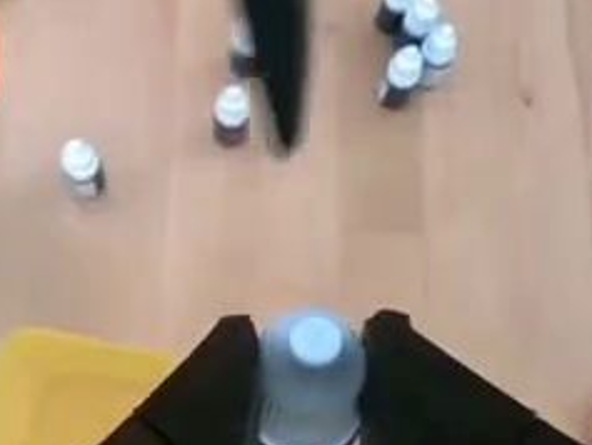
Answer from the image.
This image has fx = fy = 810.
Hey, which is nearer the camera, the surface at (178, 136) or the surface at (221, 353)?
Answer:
surface at (221, 353)
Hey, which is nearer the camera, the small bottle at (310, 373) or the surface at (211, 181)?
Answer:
small bottle at (310, 373)
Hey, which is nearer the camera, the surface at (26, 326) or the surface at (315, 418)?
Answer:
surface at (315, 418)
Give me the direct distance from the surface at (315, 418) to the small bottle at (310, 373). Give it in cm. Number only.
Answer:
0.7
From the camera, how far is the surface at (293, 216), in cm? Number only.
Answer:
44.1
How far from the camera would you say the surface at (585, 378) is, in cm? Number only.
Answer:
42.9
